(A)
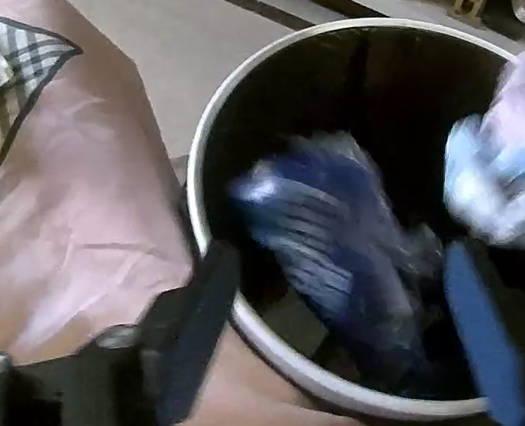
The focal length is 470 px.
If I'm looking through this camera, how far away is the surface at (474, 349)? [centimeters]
~9 cm
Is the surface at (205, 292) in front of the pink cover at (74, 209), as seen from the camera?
yes
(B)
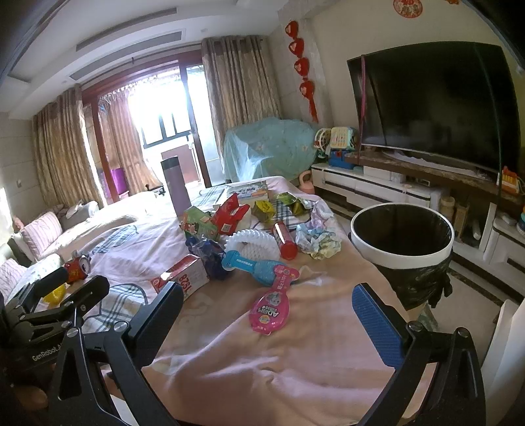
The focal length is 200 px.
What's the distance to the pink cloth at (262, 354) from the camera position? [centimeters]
~18 cm
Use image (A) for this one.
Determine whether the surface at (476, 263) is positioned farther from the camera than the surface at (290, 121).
no
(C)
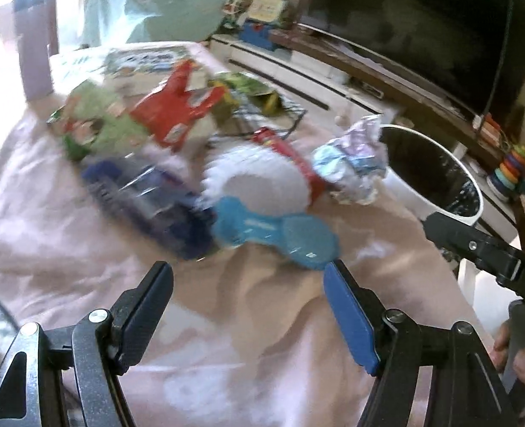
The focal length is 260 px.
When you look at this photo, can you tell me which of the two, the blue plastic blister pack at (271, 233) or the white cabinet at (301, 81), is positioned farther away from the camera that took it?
the white cabinet
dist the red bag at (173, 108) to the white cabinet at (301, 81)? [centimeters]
~115 cm
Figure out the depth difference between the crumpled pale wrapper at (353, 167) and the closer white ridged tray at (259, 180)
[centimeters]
~3 cm
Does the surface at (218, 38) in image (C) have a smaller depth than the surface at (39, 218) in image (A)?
no
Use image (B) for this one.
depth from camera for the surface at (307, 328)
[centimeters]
~20 cm
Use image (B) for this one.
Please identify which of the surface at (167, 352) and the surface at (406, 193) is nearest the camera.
the surface at (167, 352)
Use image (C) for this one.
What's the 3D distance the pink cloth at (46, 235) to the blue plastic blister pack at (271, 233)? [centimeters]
~18 cm
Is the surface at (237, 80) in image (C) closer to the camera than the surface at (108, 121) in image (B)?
yes
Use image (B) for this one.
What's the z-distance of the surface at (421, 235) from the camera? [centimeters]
~33 cm
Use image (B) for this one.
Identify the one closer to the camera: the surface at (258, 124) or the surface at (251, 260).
the surface at (251, 260)
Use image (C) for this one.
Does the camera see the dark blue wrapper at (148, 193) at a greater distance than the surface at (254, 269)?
no
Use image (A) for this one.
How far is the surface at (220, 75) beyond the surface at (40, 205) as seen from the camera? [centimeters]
~74 cm
